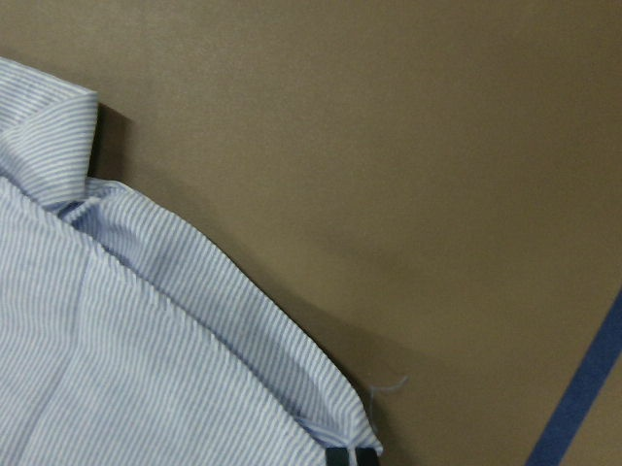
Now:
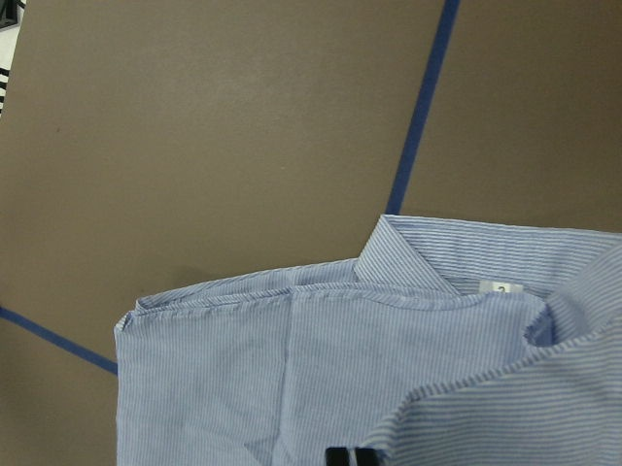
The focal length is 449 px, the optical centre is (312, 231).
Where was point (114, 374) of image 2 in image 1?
out of view
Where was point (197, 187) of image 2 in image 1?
out of view
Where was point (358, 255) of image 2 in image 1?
out of view
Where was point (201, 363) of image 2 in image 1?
out of view
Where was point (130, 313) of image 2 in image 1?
out of view
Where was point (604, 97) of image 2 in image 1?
out of view
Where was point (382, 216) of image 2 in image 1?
out of view
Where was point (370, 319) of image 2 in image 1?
out of view
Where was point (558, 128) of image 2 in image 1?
out of view
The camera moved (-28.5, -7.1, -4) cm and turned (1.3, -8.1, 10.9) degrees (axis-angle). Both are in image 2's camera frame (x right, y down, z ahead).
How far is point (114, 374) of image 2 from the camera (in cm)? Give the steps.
Same point in image 1: out of view, so can't triangulate
Depth by eye ≈ 38.8 cm
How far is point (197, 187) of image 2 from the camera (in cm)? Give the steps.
Same point in image 1: out of view, so can't triangulate
Depth by eye ≈ 36.5 cm
